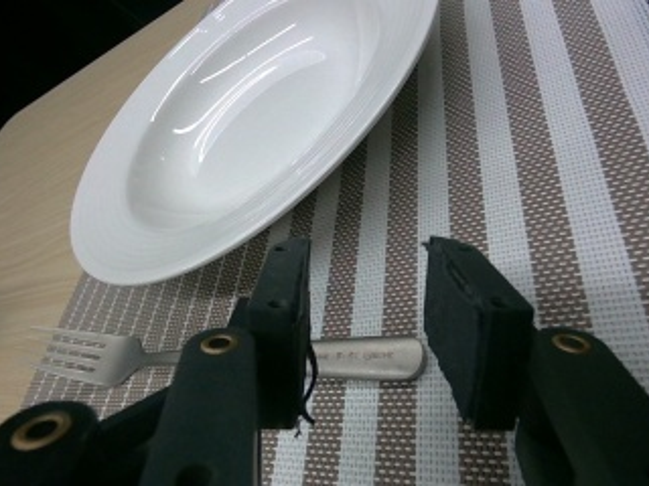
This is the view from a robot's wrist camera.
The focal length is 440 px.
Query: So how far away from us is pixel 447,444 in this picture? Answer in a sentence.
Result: Looking through the camera, pixel 447,444 is about 4.5 inches away.
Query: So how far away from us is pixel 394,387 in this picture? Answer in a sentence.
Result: Looking through the camera, pixel 394,387 is about 5.1 inches away.
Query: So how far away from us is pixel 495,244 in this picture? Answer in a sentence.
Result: Looking through the camera, pixel 495,244 is about 5.4 inches away.
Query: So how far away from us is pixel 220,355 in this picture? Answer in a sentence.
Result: Looking through the camera, pixel 220,355 is about 2.6 inches away.
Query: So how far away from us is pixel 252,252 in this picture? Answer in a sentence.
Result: Looking through the camera, pixel 252,252 is about 7.8 inches away.
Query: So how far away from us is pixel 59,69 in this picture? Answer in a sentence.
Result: Looking through the camera, pixel 59,69 is about 59.2 inches away.
